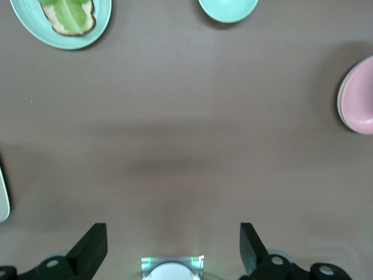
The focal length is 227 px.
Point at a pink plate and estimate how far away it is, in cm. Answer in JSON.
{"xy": [358, 96], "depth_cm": 58.4}
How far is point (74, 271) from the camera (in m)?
0.108
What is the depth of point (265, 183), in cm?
64.4
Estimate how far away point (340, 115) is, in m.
0.584
